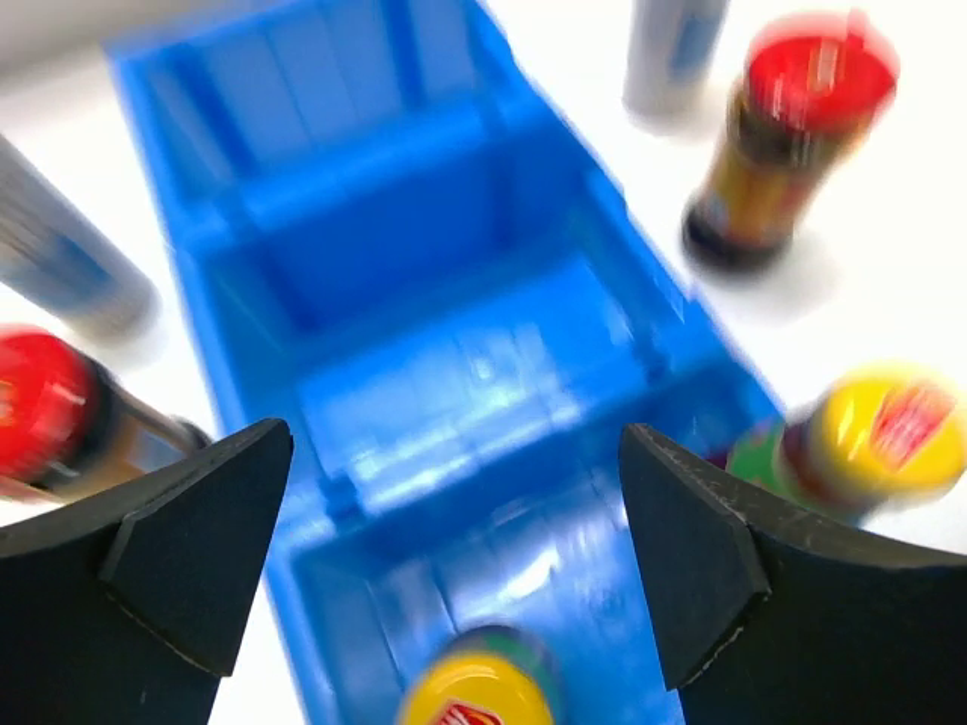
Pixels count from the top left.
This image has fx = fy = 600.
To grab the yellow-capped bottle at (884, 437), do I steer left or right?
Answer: Right.
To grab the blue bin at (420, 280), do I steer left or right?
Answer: Left.
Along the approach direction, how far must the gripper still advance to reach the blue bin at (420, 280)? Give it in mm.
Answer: About 199 millimetres.
